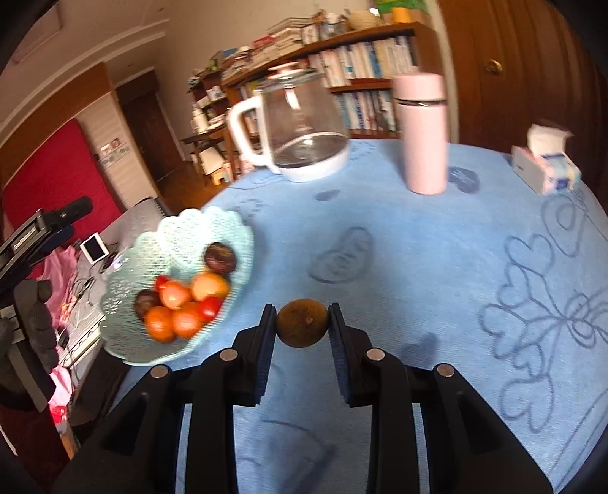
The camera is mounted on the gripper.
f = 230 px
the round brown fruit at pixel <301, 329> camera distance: 10.9 centimetres
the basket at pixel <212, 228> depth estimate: 29.0 centimetres
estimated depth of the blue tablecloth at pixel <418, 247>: 22.1 centimetres
